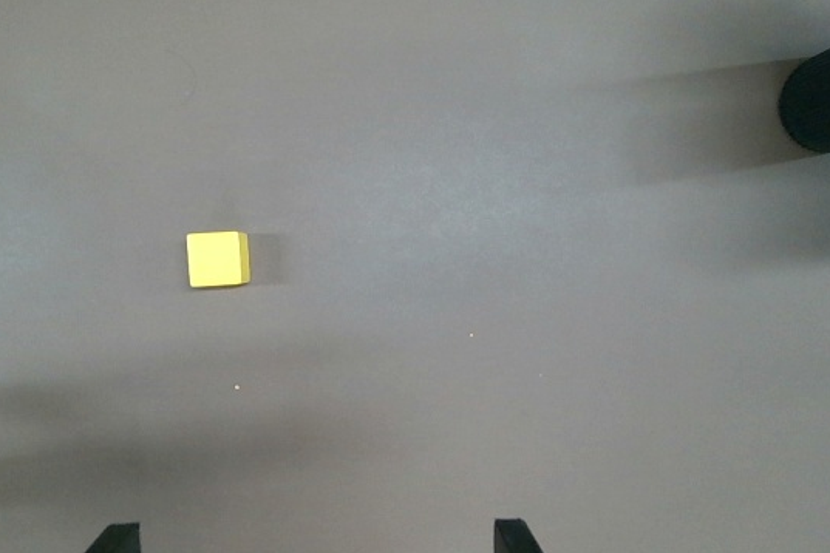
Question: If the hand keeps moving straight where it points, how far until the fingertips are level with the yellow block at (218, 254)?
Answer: Approximately 405 millimeters

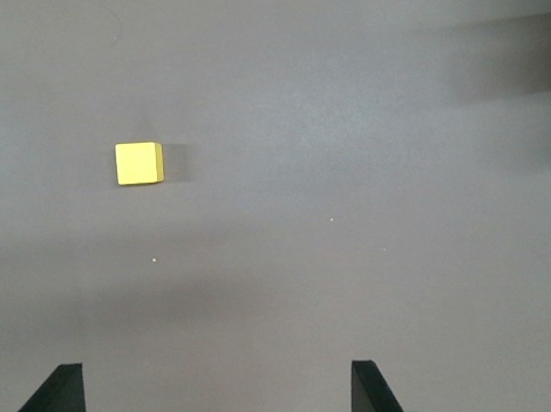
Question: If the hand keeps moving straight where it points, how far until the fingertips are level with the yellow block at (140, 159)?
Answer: Approximately 407 millimeters

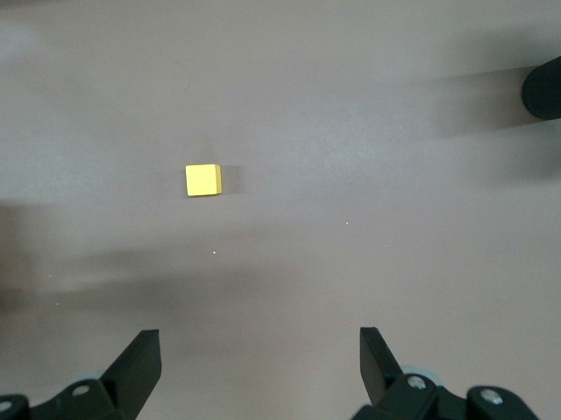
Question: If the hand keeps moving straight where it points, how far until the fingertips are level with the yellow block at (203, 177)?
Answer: Approximately 405 millimeters

